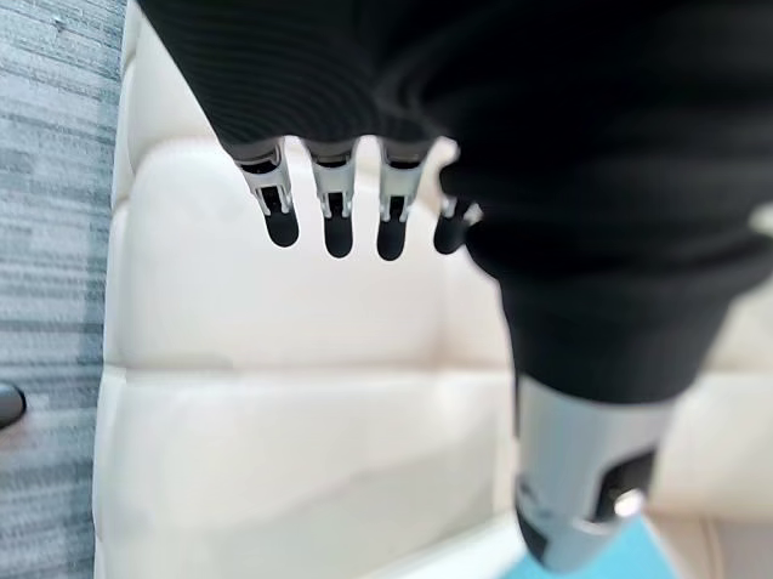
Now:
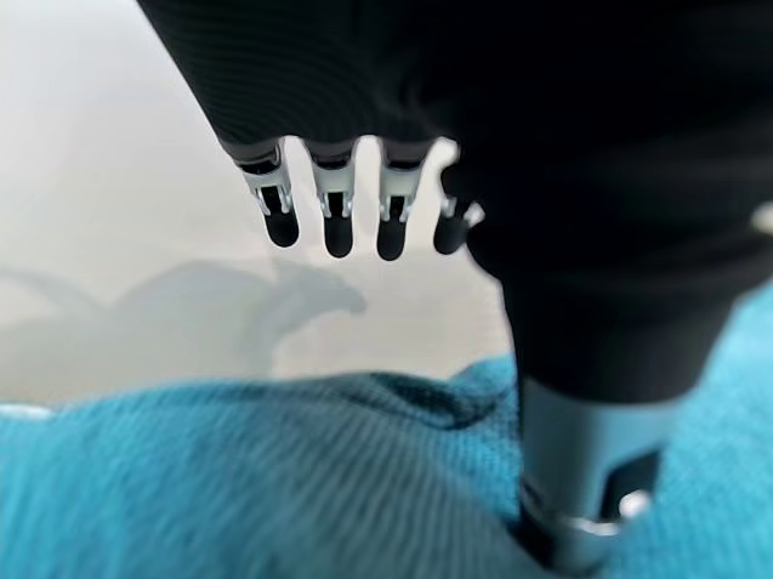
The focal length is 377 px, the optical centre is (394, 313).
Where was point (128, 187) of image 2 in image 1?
[294, 531]
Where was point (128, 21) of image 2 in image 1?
[286, 450]
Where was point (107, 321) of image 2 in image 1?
out of view
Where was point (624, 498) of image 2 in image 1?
on the gripper
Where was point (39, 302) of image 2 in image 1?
out of view
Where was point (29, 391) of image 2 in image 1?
out of view
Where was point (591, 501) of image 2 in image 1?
on the gripper
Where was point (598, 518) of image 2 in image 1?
on the gripper
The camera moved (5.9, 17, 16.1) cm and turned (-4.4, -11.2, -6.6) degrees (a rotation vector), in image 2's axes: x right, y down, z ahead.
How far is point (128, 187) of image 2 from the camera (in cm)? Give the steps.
In image 1: (294, 531)
Lens distortion: small
Corrected for the turn = (294, 531) rotated by (4.4, 11.2, 6.6) degrees = (351, 479)
Parallax in y = 479 - 187 = 292 px
Pixels from centre = 479 - 313 = 166 px
Depth = (focal length * move down - pixels from centre * move ahead) / parallax = (377 * 17 - 166 * 16.1) / 292 = (6409 - 2672.6) / 292 = 3736.4 / 292 = 12.8 cm
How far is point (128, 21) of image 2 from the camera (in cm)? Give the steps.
In image 1: (286, 450)
Lens distortion: small
Corrected for the turn = (286, 450) rotated by (4.4, 11.2, 6.6) degrees = (352, 405)
Parallax in y = 405 - 21 = 384 px
Pixels from centre = 405 - 313 = 92 px
Depth = (focal length * move down - pixels from centre * move ahead) / parallax = (377 * 17 - 92 * 16.1) / 384 = (6409 - 1481.2) / 384 = 4927.8 / 384 = 12.8 cm
